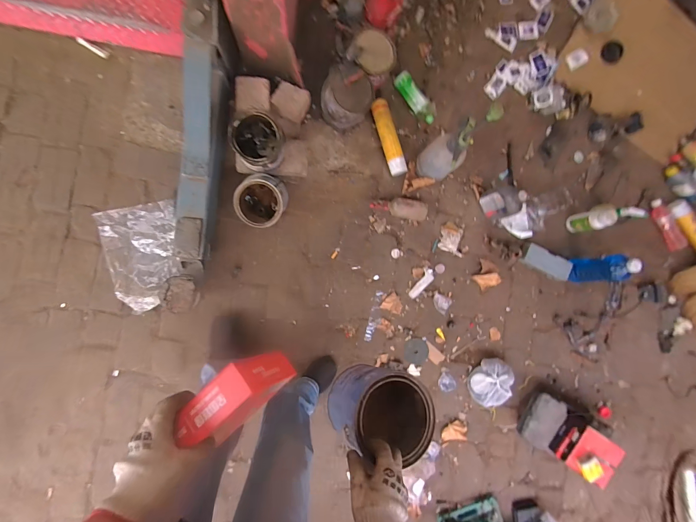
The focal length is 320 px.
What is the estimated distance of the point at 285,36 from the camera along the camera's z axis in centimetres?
94.9

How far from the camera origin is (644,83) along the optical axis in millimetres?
1167

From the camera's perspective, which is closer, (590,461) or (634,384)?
(590,461)

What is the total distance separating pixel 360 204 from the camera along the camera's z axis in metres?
1.215

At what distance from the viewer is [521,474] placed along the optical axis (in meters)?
1.293

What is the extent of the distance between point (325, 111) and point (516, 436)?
1434mm

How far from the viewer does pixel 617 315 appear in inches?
50.36

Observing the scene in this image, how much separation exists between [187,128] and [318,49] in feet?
1.801

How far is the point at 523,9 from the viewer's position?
1.200 meters

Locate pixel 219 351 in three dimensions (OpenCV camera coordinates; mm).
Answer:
(-464, 327, 1153)

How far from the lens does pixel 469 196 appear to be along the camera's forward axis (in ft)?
4.046

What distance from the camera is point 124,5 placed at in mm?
1101

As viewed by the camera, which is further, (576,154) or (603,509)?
(603,509)

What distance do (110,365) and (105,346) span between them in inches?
2.74

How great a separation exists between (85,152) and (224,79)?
1.888ft

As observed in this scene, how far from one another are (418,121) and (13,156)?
143.4 centimetres

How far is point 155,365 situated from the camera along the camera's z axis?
1.174m

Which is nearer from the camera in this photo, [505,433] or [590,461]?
[590,461]

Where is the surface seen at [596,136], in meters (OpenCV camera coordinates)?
(0.926, -0.465, 1.191)

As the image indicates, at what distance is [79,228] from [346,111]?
102.8 cm

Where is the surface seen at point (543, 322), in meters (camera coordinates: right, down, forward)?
(0.786, 0.248, 1.287)
